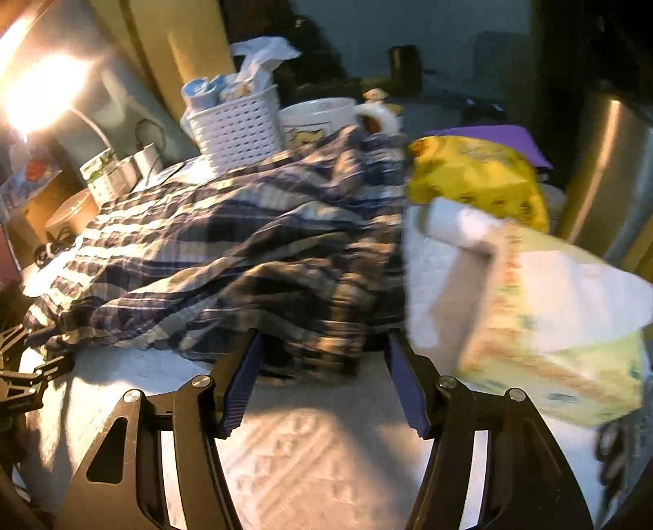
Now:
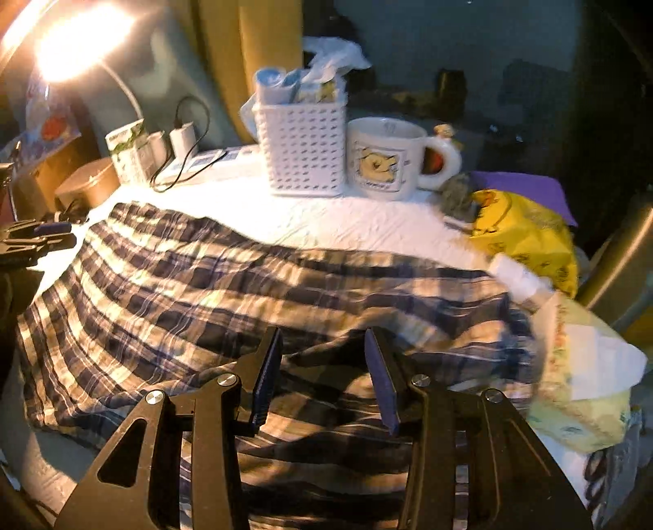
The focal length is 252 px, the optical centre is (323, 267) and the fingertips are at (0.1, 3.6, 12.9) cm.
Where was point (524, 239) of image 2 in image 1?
[461, 176]
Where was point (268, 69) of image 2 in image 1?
[194, 80]
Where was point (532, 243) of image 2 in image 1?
[473, 179]
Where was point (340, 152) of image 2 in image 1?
[271, 138]
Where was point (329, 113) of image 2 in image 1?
[250, 104]
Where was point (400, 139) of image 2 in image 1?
[323, 112]
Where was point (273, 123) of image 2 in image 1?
[205, 126]
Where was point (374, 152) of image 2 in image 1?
[301, 130]
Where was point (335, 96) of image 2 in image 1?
[251, 88]
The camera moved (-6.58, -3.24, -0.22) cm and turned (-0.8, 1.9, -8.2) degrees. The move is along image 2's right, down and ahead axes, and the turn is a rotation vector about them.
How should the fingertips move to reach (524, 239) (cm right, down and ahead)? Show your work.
Match in image 1: (461, 176)
Lens distortion: too large to triangulate
Depth ≈ 16.9 cm
Right of the camera ≈ 17.8 cm
Down from the camera ≈ -2.5 cm
Offset = (right, down, depth) - fingertips = (17.8, -2.5, 16.9) - (0.1, 3.6, 12.9) = (17.7, -6.1, 4.0) cm
Between the fingers? no
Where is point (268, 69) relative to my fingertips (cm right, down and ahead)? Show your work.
Match in image 1: (194, 80)
Lens distortion: too large to triangulate
Depth ≈ 19.8 cm
Right of the camera ≈ -5.7 cm
Down from the camera ≈ -20.7 cm
Offset = (right, down, depth) - fingertips = (-5.7, -20.7, 19.8) - (0.1, 3.6, 12.9) = (-5.8, -24.3, 6.9) cm
Between the fingers? no
